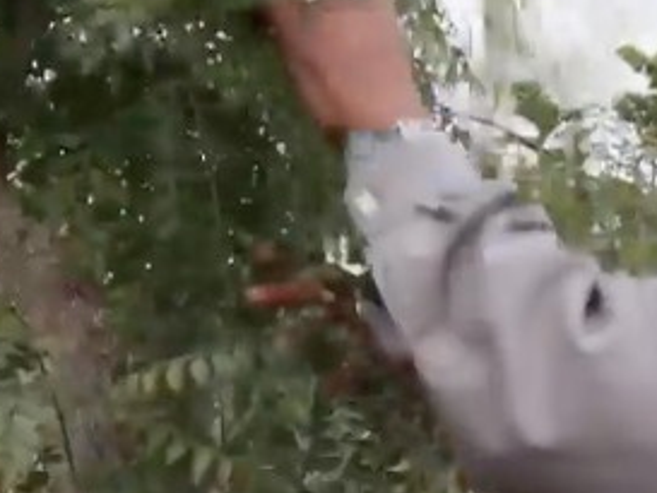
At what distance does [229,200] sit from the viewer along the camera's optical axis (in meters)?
1.74

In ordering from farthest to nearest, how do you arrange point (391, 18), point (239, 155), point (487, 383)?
point (239, 155)
point (391, 18)
point (487, 383)

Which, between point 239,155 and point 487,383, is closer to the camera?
point 487,383

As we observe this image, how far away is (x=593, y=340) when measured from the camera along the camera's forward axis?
1.22m

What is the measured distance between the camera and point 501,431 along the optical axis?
4.03 ft

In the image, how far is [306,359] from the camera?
5.45 feet

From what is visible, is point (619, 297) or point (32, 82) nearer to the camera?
point (619, 297)

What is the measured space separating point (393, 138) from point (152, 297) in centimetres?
43

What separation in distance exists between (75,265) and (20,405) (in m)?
0.12

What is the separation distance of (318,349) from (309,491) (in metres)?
0.16

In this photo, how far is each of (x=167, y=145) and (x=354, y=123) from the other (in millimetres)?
324

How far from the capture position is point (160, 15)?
1600 mm

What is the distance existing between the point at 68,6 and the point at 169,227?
20cm

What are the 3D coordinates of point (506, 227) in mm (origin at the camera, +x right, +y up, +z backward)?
(110, 12, -1279)

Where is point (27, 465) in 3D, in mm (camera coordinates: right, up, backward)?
(-249, -181, -1759)

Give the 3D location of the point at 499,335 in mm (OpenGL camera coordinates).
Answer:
(102, -53, -1229)

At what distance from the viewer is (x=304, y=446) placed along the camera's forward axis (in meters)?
1.73

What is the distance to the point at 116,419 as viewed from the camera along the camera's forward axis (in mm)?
1732

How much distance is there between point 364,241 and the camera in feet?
4.78

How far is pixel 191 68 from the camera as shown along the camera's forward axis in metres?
1.67

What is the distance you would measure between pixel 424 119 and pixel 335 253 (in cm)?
28

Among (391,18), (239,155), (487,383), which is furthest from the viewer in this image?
(239,155)
